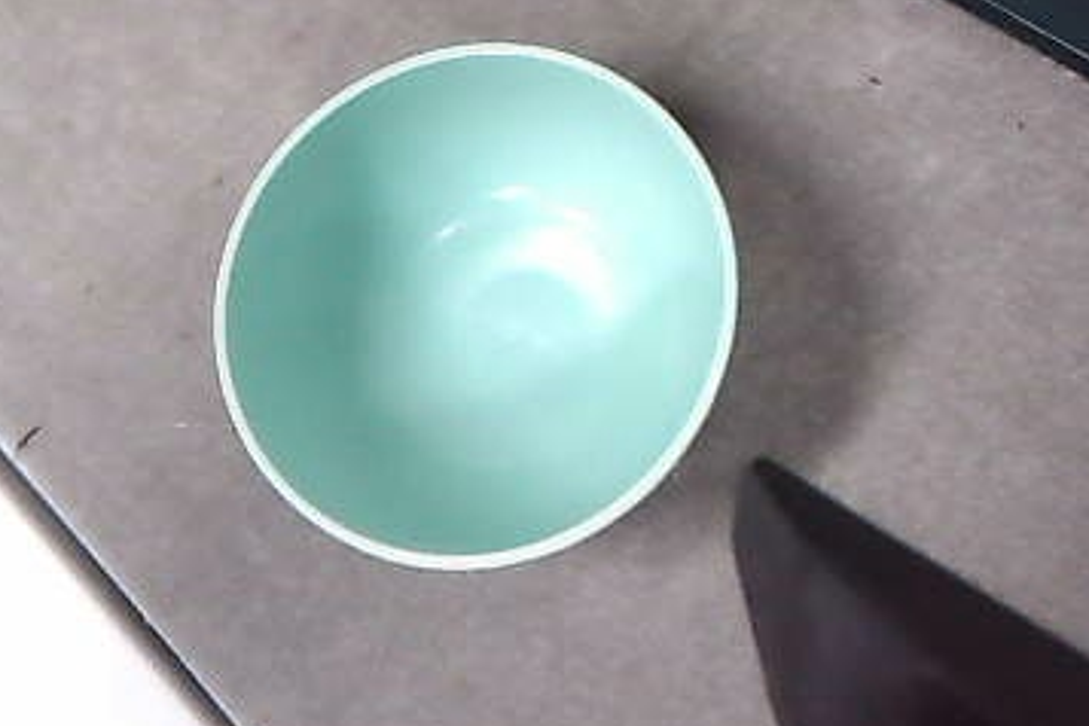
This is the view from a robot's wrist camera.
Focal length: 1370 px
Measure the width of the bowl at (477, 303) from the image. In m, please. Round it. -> 0.12 metres
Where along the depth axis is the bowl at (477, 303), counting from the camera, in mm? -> Approximately 357 millimetres.
